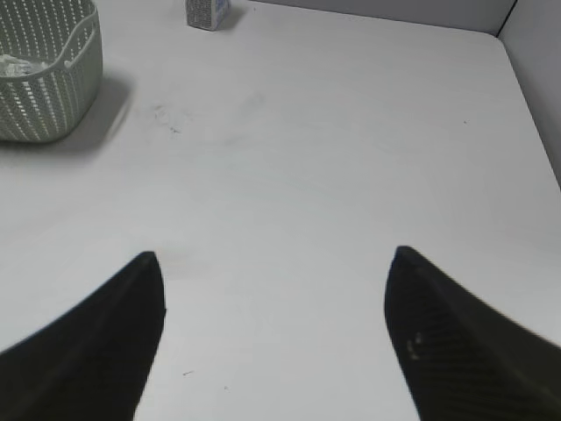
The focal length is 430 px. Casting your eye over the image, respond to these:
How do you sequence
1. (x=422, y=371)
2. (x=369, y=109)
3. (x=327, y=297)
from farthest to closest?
(x=369, y=109) > (x=327, y=297) > (x=422, y=371)

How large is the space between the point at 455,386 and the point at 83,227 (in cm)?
35.9

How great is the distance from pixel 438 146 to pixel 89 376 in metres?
0.45

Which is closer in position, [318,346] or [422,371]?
[422,371]

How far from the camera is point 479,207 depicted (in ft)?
1.38

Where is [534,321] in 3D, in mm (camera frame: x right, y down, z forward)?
(202, 102, 347)

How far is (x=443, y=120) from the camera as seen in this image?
1.634 feet

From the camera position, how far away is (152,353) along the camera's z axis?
0.11 m

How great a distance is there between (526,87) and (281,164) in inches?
14.30

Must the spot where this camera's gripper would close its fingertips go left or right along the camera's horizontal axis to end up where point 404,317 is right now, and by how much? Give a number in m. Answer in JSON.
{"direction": "right", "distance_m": 0.032}

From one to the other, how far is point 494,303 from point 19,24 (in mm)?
552

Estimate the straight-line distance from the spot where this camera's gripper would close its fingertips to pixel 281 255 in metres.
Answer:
0.25

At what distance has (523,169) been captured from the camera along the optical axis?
455 mm

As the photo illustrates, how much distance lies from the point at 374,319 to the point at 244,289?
106 millimetres

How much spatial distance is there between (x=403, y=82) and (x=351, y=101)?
0.266 ft

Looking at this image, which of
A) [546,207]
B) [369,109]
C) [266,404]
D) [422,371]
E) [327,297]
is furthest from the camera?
[369,109]

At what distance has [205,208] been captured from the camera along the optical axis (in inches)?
15.68

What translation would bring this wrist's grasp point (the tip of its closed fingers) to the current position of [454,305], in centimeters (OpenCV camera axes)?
(3.6, -0.3, -3.4)

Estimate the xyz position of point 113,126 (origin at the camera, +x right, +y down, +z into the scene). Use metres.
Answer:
(-0.179, -0.072, 0.458)

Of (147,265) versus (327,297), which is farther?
(327,297)

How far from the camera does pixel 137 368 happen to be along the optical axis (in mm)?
100

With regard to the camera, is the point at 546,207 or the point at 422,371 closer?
the point at 422,371

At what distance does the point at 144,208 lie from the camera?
1.292 feet

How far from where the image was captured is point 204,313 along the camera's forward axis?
1.097 feet

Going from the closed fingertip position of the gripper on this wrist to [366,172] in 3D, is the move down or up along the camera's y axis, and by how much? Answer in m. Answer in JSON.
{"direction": "up", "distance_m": 0.048}

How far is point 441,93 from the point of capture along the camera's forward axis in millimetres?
530

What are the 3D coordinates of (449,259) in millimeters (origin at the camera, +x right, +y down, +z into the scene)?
(146, 57, 379)
